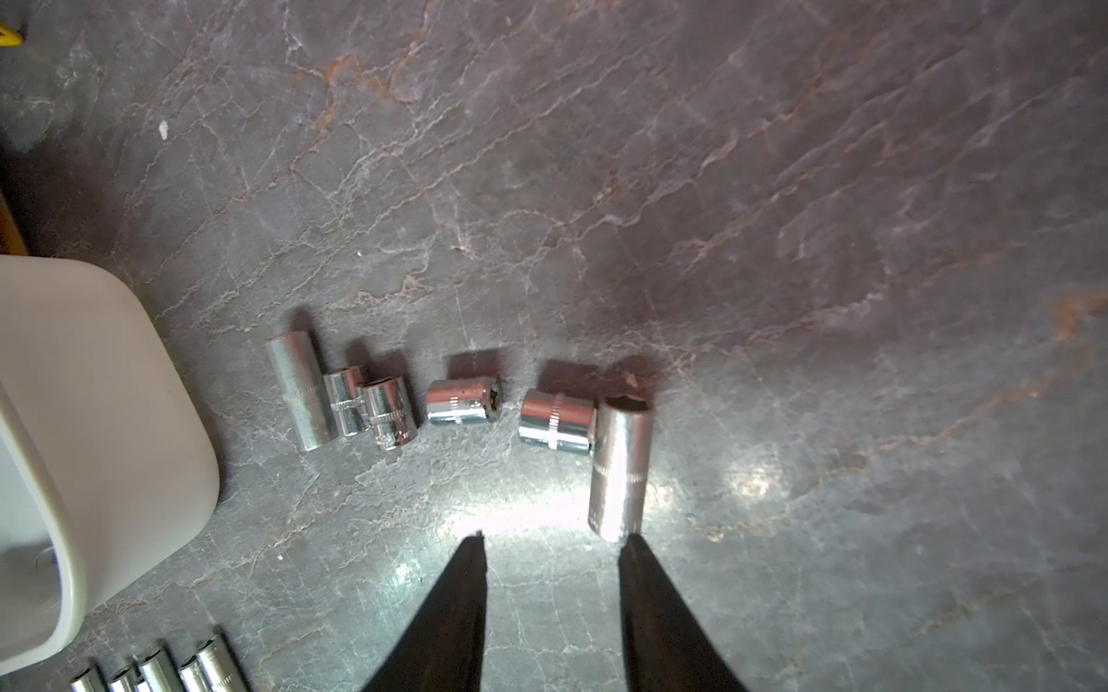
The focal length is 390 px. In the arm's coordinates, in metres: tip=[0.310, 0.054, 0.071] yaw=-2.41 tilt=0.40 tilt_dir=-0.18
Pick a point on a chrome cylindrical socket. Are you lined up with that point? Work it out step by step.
Chrome cylindrical socket: at (625, 416)
Where the gripper would land: (585, 466)
Offset right in the image ~ 0.014 m
Offset up in the image ~ 0.021 m
Image right, in the arm's axes = (cos(yaw), sin(yaw)) = (cos(-2.41), sin(-2.41)) = (-0.744, -0.668)
Image up, in the arm's axes = (-sin(yaw), cos(yaw)) = (0.668, -0.744)
Move = offset right * image right + offset up * image up = 0.014 * (-0.744, -0.668) + 0.021 * (0.668, -0.744) = (0.004, -0.025) m
Goal = tip + move = (0.310, 0.054) + (0.004, -0.025) = (0.314, 0.029) m
Length of the move = sqrt(0.004**2 + (-0.025)**2) = 0.025 m
Lined up (within 0.02 m)? 0.025 >= 0.02, so no
